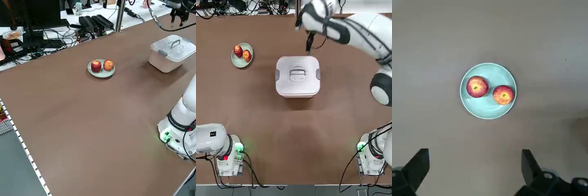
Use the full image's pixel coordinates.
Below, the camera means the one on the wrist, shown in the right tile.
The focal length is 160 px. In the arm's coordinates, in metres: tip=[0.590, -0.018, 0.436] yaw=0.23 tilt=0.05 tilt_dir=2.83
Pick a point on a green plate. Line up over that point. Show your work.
Green plate: pixel (488, 112)
Where the gripper would land: (488, 102)
Offset right in the picture ≈ -0.001 m
Offset up in the picture ≈ -0.039 m
Picture right, in the arm's axes = (cos(yaw), sin(yaw)) = (cos(0.23), sin(0.23)) = (0.974, 0.228)
Picture up, in the arm's axes = (-sin(yaw), cos(yaw)) = (-0.228, 0.974)
Move = offset right × picture right + offset up × picture up = -0.001 × (0.974, 0.228) + (-0.039) × (-0.228, 0.974) = (0.008, -0.038) m
Goal = tip + move = (0.590, -0.018) + (0.008, -0.038) = (0.598, -0.056) m
Distance to move = √(0.008² + (-0.038)²) = 0.039 m
Lined up before moving (within 0.02 m)? 0.039 ≥ 0.02, so no
